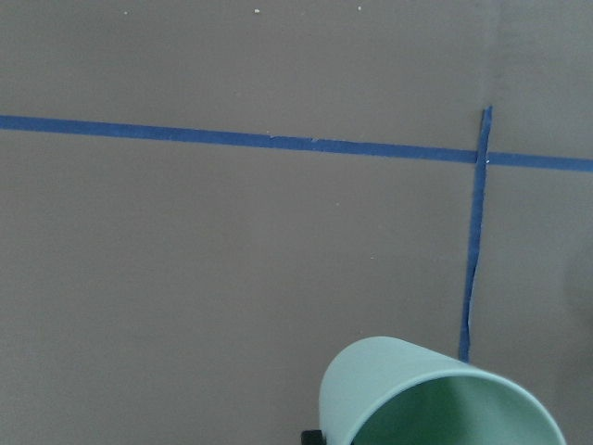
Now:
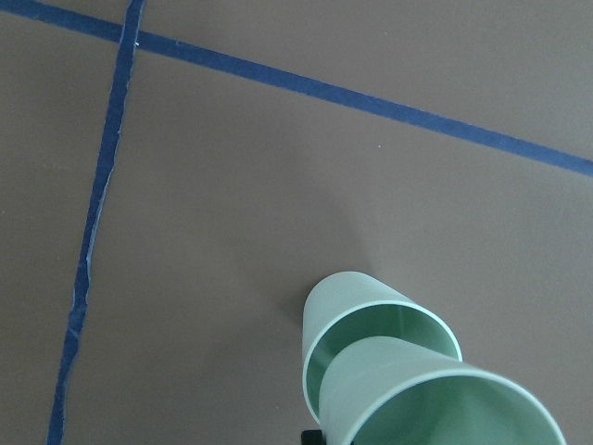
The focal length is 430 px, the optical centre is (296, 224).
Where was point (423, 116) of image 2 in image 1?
out of view
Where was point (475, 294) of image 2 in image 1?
out of view
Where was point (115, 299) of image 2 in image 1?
[489, 351]
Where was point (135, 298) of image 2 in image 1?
[503, 348]
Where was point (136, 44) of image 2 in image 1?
[487, 161]
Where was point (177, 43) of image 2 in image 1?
[514, 156]
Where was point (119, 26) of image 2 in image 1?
[475, 152]
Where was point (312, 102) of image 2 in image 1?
out of view
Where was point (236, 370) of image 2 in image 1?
[582, 393]
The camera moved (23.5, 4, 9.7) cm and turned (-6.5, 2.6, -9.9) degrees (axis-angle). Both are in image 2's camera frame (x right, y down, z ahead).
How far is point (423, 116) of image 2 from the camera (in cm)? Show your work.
Same point in image 1: out of view, so can't triangulate
Depth ~ 26.6 cm
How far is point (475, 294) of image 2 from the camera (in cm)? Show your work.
Same point in image 1: out of view, so can't triangulate
Depth ~ 29.0 cm
